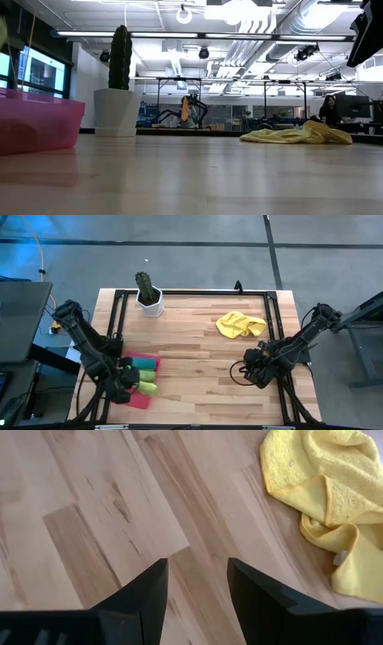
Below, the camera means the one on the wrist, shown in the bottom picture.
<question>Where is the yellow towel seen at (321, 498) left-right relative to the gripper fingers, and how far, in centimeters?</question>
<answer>right 16.9</answer>
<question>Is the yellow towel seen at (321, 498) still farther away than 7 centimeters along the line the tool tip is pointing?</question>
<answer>Yes.</answer>
